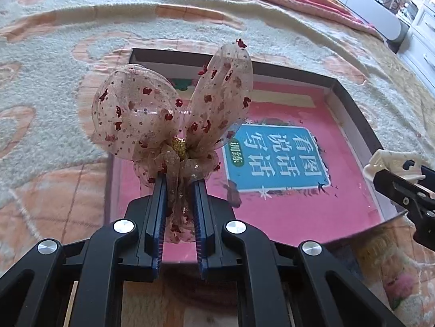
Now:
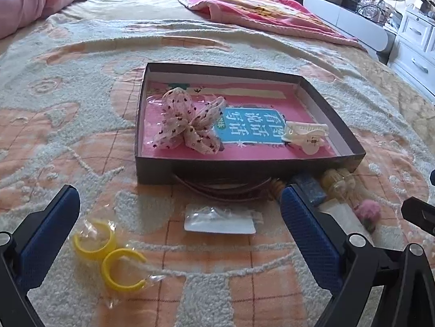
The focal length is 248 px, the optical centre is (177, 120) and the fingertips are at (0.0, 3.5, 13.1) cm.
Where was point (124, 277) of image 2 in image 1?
out of view
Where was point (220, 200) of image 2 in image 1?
[229, 303]
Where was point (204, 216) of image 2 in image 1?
out of view
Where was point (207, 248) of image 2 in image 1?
out of view
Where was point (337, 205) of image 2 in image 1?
[372, 285]
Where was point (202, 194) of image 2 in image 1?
[204, 292]
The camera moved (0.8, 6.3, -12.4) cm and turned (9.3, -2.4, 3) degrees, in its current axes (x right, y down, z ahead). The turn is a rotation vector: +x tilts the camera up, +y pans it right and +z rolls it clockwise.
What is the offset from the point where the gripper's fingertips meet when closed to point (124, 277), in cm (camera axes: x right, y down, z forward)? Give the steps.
Same point in image 1: out of view, so can't triangulate
Depth ≈ 16.2 cm
Right of the camera ≈ -4.2 cm
Down from the camera ≈ 12.3 cm
From the fingertips = (right, down, depth) - fingertips = (-4.2, 12.3, 16.2) - (0.0, 3.5, 13.1) = (-4.2, 8.8, 3.1) cm
Is that point where the fingertips would close? no
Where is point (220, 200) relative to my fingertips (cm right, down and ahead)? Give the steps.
Same point in image 1: (229, 303)
Lens distortion: too large to triangulate
Depth ≈ 22.2 cm
Right of the camera ≈ 4.0 cm
Down from the camera ≈ 7.5 cm
From the fingertips = (right, down, depth) - fingertips = (4.0, 7.5, 22.2) - (0.0, 3.5, 13.1) = (4.0, 4.0, 9.1) cm
Is that point where the fingertips would close? no
